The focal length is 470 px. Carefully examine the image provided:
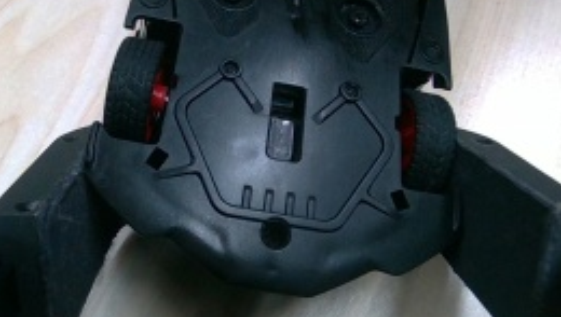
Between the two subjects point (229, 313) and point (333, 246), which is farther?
point (229, 313)

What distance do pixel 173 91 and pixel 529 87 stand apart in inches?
3.75

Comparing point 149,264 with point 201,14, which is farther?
point 149,264

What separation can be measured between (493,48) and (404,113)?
6.0 cm

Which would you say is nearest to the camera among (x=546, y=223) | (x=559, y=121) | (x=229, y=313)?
(x=546, y=223)

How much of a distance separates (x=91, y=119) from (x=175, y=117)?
55mm

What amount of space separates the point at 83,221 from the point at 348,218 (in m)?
0.042

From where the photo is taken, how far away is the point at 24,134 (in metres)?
0.116

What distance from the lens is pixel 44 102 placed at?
0.120 m

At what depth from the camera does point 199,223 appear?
0.070 m

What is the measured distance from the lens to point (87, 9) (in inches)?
5.28

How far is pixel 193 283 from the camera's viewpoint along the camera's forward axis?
0.102 meters

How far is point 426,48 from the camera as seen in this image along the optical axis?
0.088m

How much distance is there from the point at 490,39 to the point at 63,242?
119 mm

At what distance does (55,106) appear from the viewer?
0.120 metres

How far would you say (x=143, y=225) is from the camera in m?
0.069

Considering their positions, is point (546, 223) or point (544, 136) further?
point (544, 136)

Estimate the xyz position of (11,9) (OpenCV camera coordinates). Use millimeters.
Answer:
(-84, -46, 134)

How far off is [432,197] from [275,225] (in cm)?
2.7

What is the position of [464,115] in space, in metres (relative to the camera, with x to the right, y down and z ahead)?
(0.046, -0.011, 0.122)

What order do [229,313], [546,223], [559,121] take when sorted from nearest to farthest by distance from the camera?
[546,223]
[229,313]
[559,121]

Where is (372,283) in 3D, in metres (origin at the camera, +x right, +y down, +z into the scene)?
(0.019, 0.026, 0.104)

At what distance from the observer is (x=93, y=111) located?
11.9 centimetres
